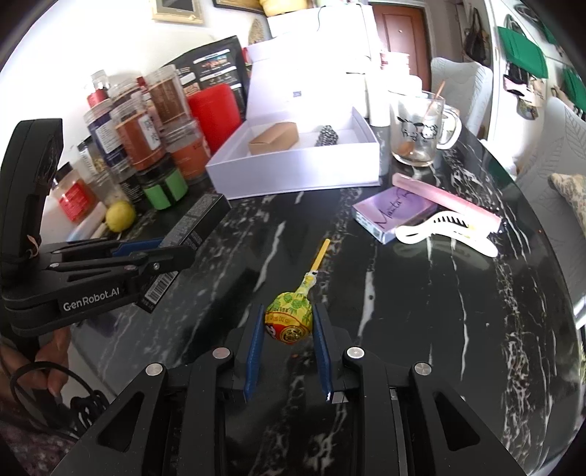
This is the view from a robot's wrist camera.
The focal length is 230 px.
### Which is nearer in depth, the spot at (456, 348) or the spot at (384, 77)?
the spot at (456, 348)

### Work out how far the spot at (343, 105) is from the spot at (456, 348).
about 43.4 cm

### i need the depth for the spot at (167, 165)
about 30.1 cm

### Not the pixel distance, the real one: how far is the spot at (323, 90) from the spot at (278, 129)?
about 14.7 cm

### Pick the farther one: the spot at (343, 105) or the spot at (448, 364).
the spot at (343, 105)

